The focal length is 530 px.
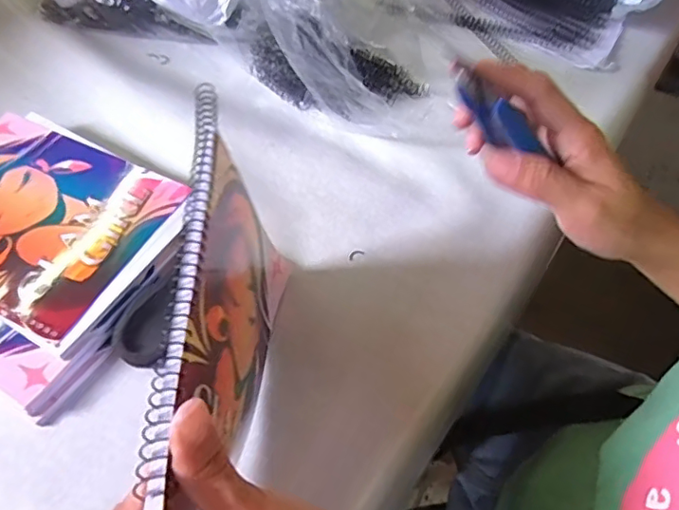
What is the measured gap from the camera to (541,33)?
0.56m

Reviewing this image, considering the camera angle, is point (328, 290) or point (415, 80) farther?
point (415, 80)

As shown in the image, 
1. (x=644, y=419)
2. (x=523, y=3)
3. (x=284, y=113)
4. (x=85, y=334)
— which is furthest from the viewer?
(x=523, y=3)

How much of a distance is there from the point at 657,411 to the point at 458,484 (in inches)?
9.40

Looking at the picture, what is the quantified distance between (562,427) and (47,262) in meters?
0.42

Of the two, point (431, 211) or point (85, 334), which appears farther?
point (431, 211)

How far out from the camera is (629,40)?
0.56 m

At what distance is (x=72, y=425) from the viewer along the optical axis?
36.9 cm

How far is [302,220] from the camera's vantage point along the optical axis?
44.6 centimetres

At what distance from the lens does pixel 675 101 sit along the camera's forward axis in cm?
150.7

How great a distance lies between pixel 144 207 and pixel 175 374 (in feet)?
0.81

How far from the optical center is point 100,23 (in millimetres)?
565

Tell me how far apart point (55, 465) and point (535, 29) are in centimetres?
58.2

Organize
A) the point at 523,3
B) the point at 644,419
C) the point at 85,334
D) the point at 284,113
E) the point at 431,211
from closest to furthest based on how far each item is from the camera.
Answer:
the point at 644,419
the point at 85,334
the point at 431,211
the point at 284,113
the point at 523,3

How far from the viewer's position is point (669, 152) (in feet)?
4.45

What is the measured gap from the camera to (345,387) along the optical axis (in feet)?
1.23

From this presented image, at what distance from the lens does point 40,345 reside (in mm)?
378

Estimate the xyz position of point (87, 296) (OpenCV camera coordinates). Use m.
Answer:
(-0.175, 0.028, 0.393)

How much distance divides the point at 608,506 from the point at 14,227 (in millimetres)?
444

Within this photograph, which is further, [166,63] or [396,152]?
[166,63]

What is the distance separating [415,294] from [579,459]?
17.0cm

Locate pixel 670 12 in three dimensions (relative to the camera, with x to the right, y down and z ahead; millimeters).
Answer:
(376, -274, 559)

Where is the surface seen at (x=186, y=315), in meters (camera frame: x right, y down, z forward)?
(-0.064, 0.025, 0.233)
